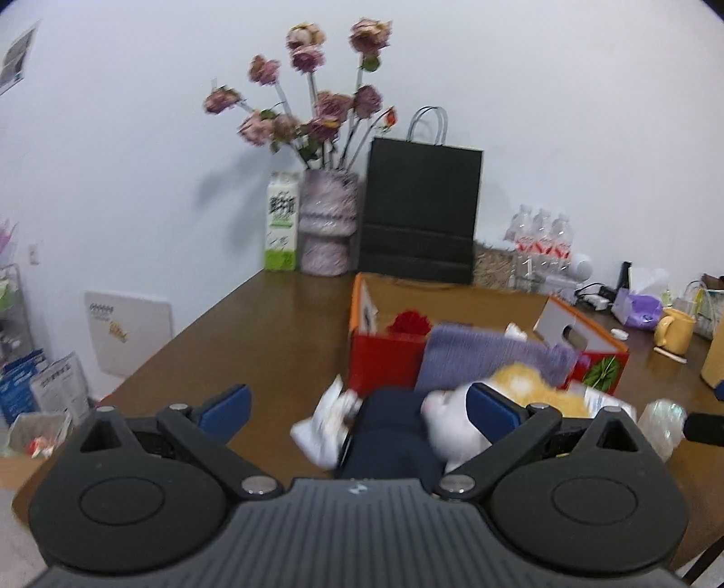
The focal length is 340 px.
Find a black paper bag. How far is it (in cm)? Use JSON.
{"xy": [420, 213], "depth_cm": 71.6}
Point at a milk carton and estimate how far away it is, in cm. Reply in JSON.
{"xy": [281, 222], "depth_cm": 75.0}
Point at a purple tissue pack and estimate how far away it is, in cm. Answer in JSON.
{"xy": [637, 310], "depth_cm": 60.5}
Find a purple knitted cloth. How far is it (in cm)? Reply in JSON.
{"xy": [488, 353], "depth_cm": 26.8}
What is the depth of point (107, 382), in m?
1.057
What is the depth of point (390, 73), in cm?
71.0
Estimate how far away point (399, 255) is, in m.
0.744
